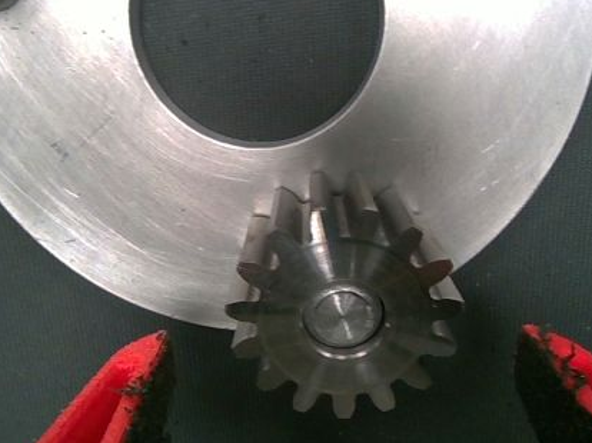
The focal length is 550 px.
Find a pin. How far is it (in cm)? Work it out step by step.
Position in the image: (343, 316)
Opposite edges: (302, 317), (382, 317)
Size in pixels = 382 − 302 = 80 px
Actual size ≈ 1.4 cm
Distance from the camera = focal length × actual size ÷ size in pixels = 550 × 1.4 ÷ 80 = 9.6 cm
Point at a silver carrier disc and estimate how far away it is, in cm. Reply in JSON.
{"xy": [494, 79], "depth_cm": 11.1}
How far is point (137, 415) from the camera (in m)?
0.075
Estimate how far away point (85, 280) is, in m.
0.132
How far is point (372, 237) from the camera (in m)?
0.095
